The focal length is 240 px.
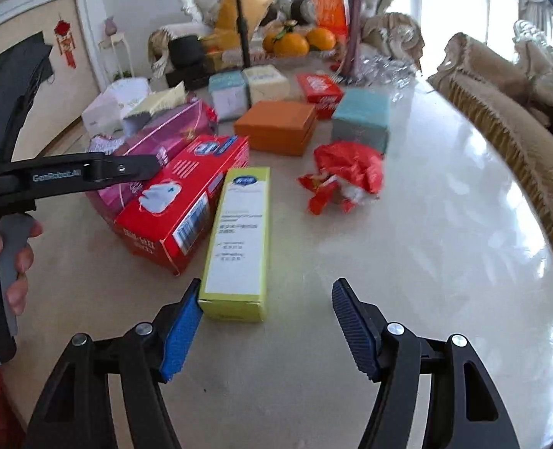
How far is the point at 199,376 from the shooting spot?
0.095m

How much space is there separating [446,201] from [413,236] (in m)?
0.060

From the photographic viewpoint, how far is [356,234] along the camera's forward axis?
14.7 centimetres

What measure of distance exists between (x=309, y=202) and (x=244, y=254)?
0.219 feet

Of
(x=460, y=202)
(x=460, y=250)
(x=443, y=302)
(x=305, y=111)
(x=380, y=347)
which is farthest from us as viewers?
(x=305, y=111)

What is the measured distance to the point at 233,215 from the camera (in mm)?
125

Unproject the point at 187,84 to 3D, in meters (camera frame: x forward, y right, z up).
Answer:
(0.430, -0.196, 0.310)

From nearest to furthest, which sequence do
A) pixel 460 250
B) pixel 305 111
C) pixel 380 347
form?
1. pixel 380 347
2. pixel 460 250
3. pixel 305 111

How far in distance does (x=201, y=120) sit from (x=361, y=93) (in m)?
0.155

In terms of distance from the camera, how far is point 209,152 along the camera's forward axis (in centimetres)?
15.9

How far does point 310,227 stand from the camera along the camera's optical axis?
0.504ft

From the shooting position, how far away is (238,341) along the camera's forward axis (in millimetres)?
108

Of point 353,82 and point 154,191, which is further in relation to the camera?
point 353,82

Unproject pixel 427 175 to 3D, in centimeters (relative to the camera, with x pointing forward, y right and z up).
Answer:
(18.4, 14.1, 4.5)

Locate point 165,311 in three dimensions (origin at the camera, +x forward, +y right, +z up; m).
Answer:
(0.084, -0.045, -0.036)

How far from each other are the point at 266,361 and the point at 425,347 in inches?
2.86

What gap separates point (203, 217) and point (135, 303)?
2.81 inches

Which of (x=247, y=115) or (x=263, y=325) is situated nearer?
(x=263, y=325)

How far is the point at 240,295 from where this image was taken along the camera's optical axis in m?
0.095

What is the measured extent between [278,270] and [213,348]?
57mm

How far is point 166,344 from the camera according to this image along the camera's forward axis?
6.6 cm

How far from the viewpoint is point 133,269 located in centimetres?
13.9

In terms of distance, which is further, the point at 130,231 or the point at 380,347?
the point at 130,231
